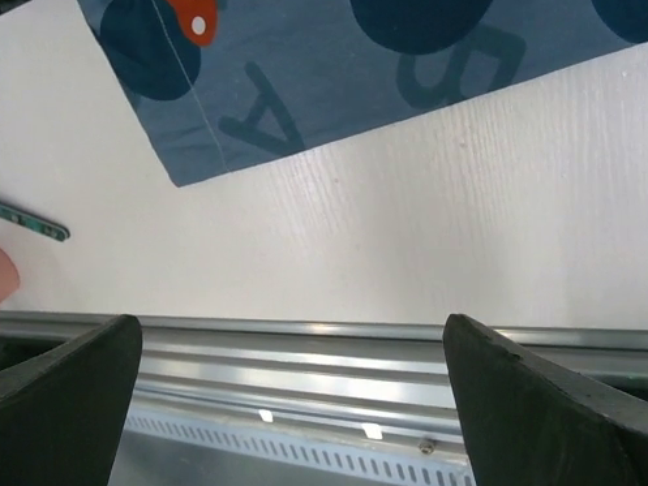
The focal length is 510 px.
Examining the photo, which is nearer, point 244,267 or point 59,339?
point 244,267

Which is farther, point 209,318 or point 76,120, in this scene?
point 209,318

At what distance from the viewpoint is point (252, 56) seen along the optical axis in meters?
0.287

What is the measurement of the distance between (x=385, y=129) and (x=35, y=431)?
0.227m

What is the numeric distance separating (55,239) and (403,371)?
0.322 meters

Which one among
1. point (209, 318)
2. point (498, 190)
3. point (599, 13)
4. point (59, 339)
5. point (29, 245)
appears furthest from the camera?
point (59, 339)

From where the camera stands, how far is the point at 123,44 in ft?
1.050

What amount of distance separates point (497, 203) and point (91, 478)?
0.227 meters

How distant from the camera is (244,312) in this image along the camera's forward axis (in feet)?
1.297

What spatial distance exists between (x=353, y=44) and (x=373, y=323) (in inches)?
7.06

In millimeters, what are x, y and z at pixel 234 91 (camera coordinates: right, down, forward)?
(-54, -90, 303)

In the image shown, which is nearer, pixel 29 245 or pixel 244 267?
pixel 244 267

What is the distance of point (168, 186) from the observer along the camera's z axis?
363 mm

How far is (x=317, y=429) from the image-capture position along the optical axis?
1.391 ft

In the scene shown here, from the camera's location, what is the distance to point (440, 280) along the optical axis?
0.309 meters

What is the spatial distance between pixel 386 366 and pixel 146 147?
0.228 meters

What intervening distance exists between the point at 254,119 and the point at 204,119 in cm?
3.8

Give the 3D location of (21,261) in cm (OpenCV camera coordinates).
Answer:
(-30.4, 1.8, 49.8)

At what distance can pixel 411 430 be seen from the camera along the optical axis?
1.241ft

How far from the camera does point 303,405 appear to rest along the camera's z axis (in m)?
0.419

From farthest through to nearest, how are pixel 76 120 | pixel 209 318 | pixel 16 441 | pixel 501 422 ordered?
pixel 209 318 → pixel 76 120 → pixel 501 422 → pixel 16 441

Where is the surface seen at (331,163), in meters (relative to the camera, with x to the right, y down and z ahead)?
(0.004, -0.046, 0.300)

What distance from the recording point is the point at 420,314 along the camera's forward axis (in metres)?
0.328
